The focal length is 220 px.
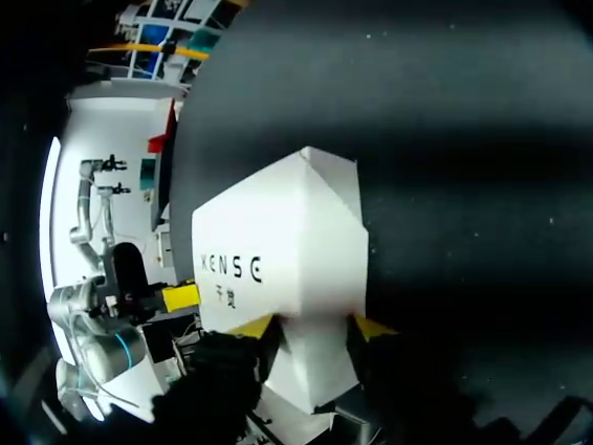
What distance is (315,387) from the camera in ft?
0.315

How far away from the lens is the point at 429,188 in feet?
0.299

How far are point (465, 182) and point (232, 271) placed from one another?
15.5cm

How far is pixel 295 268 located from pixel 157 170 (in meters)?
1.591

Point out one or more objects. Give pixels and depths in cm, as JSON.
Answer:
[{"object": "box", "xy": [285, 247], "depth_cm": 10.5}]

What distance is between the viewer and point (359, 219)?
11.8 centimetres

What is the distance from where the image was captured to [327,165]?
0.108m

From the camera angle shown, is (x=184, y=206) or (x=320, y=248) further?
(x=184, y=206)

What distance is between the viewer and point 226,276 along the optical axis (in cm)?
16.1

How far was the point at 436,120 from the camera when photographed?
0.085m

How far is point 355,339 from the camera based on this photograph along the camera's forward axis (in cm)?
9.0

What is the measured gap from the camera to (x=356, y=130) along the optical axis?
4.83 inches

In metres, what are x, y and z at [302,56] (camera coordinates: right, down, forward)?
(0.003, -0.155, 0.161)

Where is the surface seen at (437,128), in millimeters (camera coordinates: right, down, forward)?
(68, -48, 85)

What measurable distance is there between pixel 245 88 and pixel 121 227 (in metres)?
3.085

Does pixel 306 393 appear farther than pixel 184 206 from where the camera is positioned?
No

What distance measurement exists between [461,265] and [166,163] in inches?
56.49

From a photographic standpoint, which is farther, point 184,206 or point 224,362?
point 184,206
